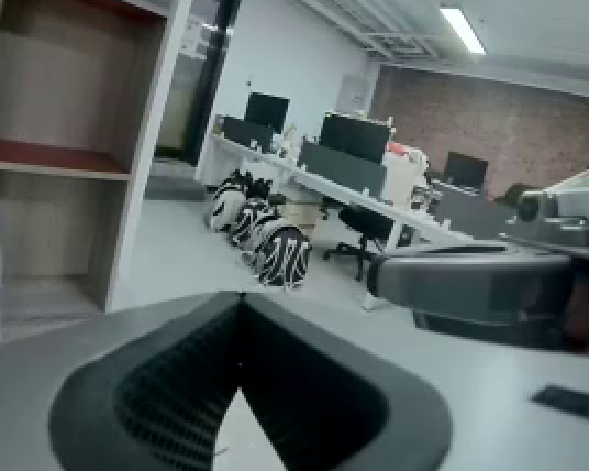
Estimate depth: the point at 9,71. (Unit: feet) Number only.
1.2
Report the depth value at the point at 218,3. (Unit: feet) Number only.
9.0
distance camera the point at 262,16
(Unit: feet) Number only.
10.2
